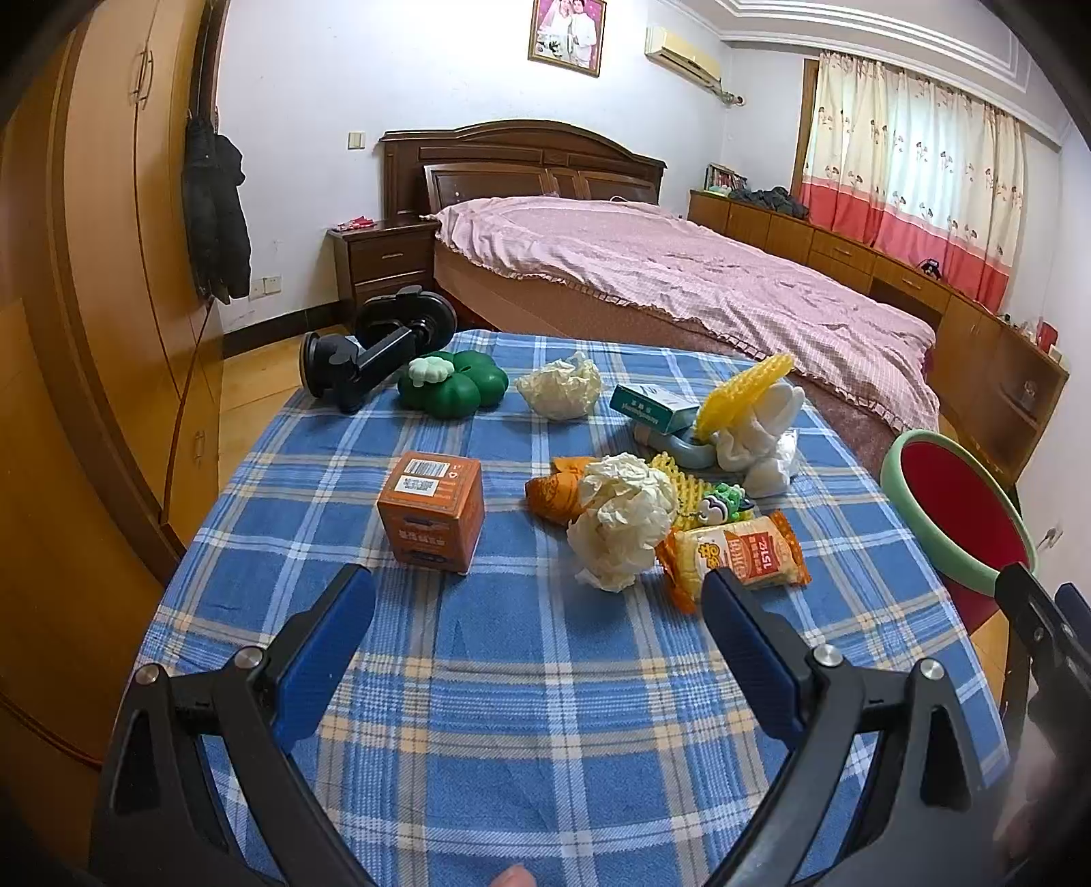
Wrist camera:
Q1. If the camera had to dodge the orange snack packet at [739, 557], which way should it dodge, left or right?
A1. left

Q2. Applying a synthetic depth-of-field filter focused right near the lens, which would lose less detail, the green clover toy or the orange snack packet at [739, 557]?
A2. the orange snack packet

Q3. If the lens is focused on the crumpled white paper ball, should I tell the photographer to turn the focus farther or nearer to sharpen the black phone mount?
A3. farther

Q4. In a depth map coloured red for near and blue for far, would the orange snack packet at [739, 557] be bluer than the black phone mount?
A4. no

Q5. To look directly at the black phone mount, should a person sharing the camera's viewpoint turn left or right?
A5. left

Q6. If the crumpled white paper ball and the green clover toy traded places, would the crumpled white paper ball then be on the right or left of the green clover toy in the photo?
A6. left

